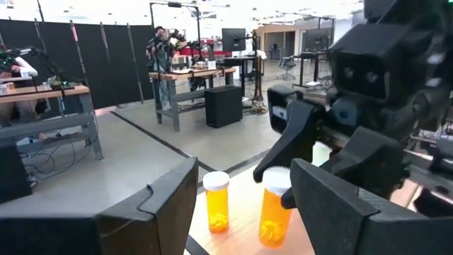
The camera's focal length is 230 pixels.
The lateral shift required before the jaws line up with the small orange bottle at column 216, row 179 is 0.022 m to the left.
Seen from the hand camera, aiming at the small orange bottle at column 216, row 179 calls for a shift down.
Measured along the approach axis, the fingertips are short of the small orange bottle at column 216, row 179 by 0.101 m.
